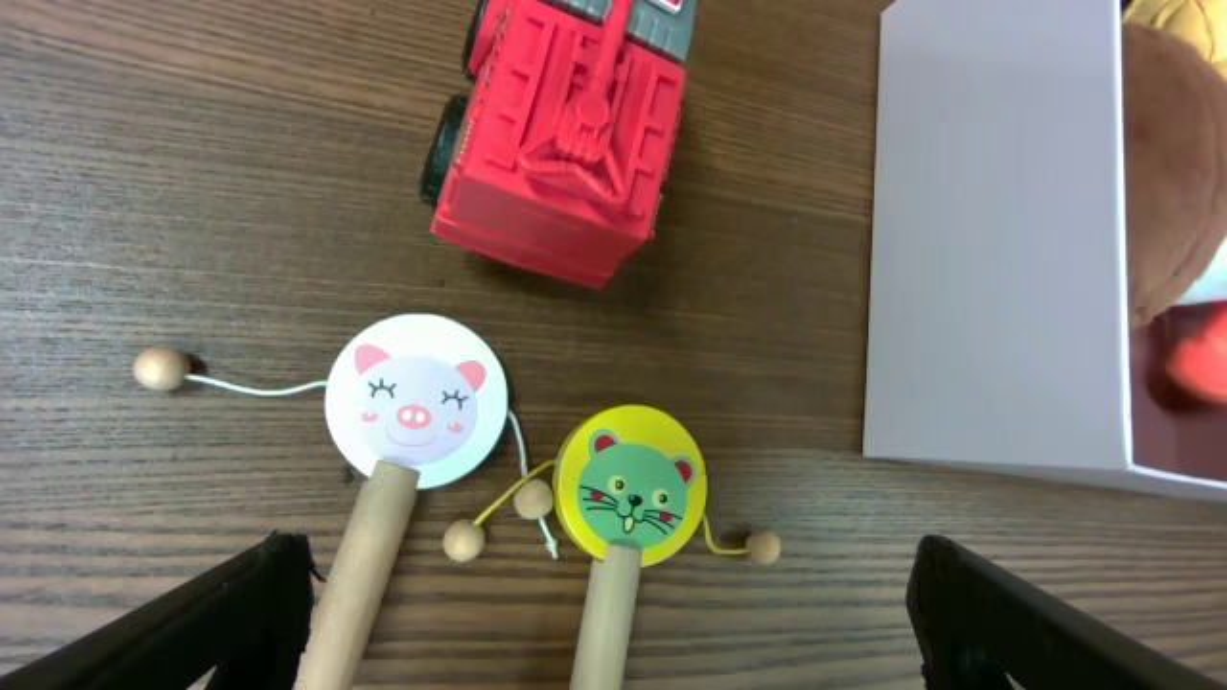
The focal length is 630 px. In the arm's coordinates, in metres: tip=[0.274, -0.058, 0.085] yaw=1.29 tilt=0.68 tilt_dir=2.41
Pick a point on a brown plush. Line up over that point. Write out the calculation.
Brown plush: pixel (1174, 83)
Going straight down, the gripper lands at: (504, 504)
Gap right in the picture ≈ 0.183 m
Gap up in the picture ≈ 0.126 m
Picture right, in the arm's axes = (cos(yaw), sin(yaw)) = (cos(1.29), sin(1.29)) = (0.277, 0.961)
Picture up, in the arm's axes = (-sin(yaw), cos(yaw)) = (-0.961, 0.277)
Move = gap right · picture right + gap up · picture up = 0.183 · (0.277, 0.961) + 0.126 · (-0.961, 0.277) = (-0.070, 0.211) m
New position = tip + move = (0.274, -0.058) + (-0.070, 0.211) = (0.204, 0.153) m
Distance to move = √((-0.070)² + 0.211²) = 0.222 m
Lined up before moving (within 0.02 m)? 0.222 ≥ 0.02, so no
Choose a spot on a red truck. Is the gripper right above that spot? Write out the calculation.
Red truck: pixel (551, 146)
Going straight down, the gripper lands at: (504, 504)
Gap right in the picture ≈ -0.004 m
Gap up in the picture ≈ 0.081 m
Picture right, in the arm's axes = (cos(yaw), sin(yaw)) = (cos(1.29), sin(1.29)) = (0.277, 0.961)
Picture up, in the arm's axes = (-sin(yaw), cos(yaw)) = (-0.961, 0.277)
Move = gap right · picture right + gap up · picture up = -0.004 · (0.277, 0.961) + 0.081 · (-0.961, 0.277) = (-0.079, 0.019) m
New position = tip + move = (0.274, -0.058) + (-0.079, 0.019) = (0.195, -0.039) m
Distance to move = √((-0.079)² + 0.019²) = 0.081 m
Lined up (within 0.02 m)? 0.081 ≥ 0.02, so no
